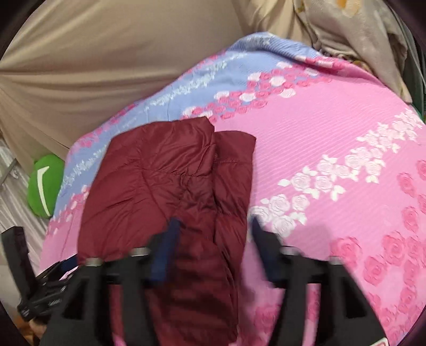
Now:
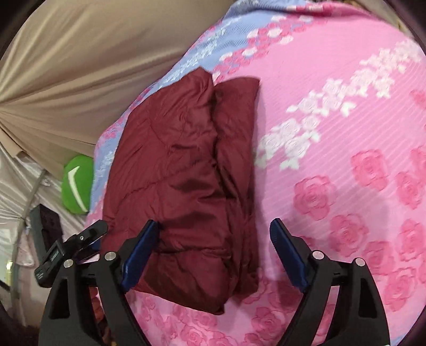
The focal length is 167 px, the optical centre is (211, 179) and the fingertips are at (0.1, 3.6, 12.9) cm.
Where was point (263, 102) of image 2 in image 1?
[257, 165]
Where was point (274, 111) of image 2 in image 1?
[266, 180]
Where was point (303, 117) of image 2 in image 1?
[293, 195]
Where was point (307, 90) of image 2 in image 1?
[301, 162]
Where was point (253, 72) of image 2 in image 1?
[249, 125]
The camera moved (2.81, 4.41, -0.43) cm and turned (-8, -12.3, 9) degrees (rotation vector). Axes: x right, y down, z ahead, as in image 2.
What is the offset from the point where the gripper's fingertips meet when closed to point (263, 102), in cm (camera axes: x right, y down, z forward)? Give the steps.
Match in image 1: (257, 165)
Lens distortion: too large to triangulate
Estimated depth ≈ 19.4 cm
Right of the camera ≈ 6.9 cm
Down from the camera ≈ -10.2 cm
From the fingertips = (right, down, depth) − fingertips = (6.9, -10.2, 19.4) − (0.1, 3.6, 12.9) = (6.8, -13.8, 6.5) cm
Is that point where the fingertips would close? no
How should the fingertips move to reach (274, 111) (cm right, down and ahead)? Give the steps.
Match in image 1: (266, 180)
Lens distortion: too large to triangulate
Estimated depth ≈ 17.7 cm
Right of the camera ≈ 7.5 cm
Down from the camera ≈ -8.1 cm
From the fingertips = (right, down, depth) − fingertips = (7.5, -8.1, 17.7) − (0.1, 3.6, 12.9) = (7.4, -11.7, 4.8) cm
Is that point where the fingertips would close? no
